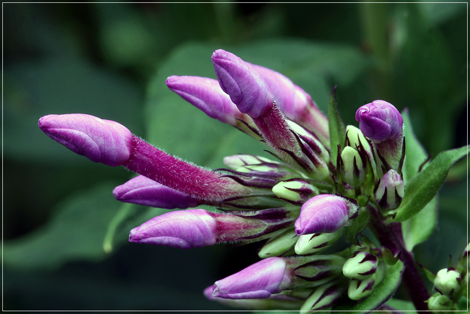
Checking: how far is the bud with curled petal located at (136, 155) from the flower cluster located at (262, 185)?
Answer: 0.015 m
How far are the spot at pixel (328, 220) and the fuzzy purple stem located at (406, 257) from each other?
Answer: 0.017 m
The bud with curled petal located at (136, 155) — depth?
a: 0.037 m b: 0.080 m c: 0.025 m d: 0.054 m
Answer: b
